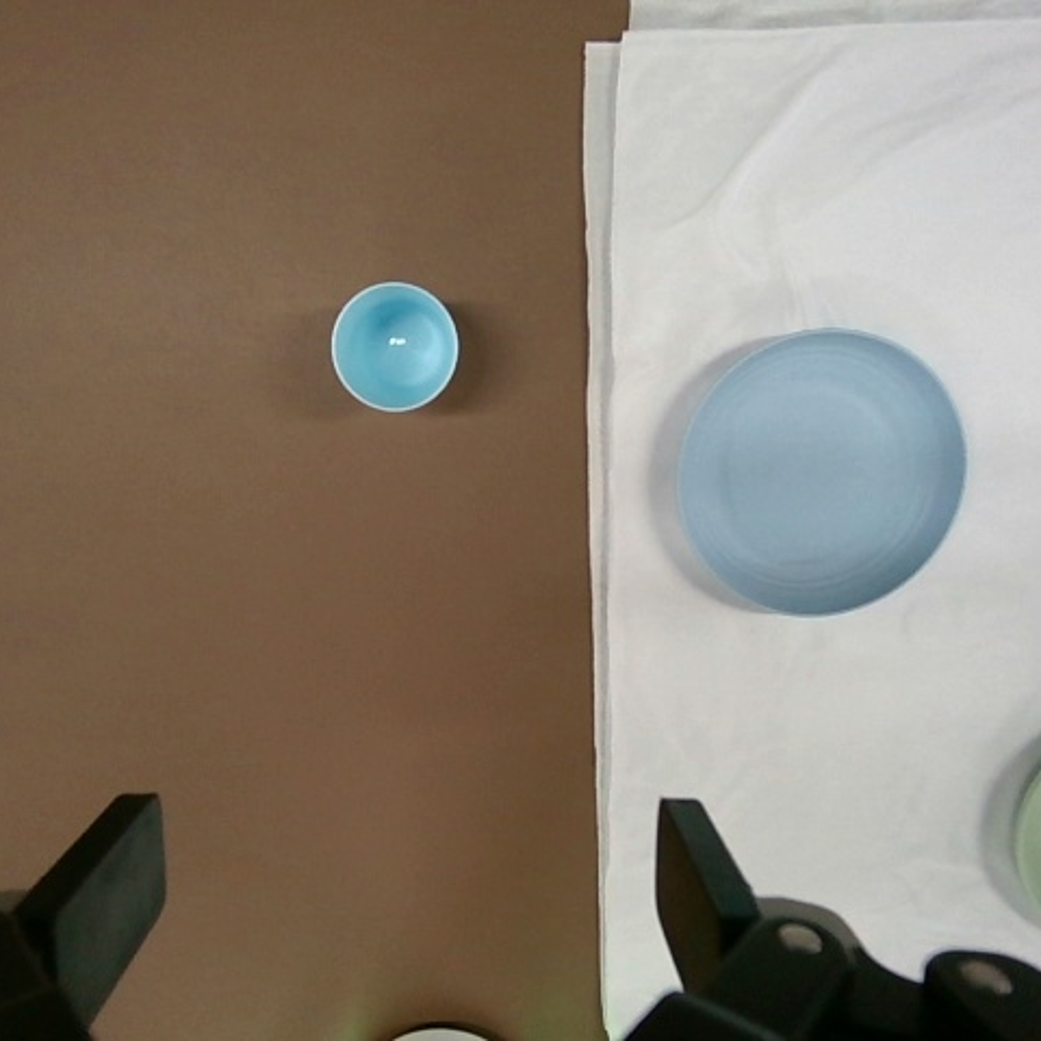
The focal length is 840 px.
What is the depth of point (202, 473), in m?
0.611
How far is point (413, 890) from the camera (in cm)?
66.9
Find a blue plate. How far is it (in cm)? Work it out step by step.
Location: (823, 469)
Edge pixels: (651, 471), (966, 471)
Size in the image = 966 − 651 = 315 px
Real size ≈ 21.5 cm
Depth = focal length × real size ÷ size in the image = 840 × 21.5 ÷ 315 = 57.3 cm
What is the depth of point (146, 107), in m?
0.564
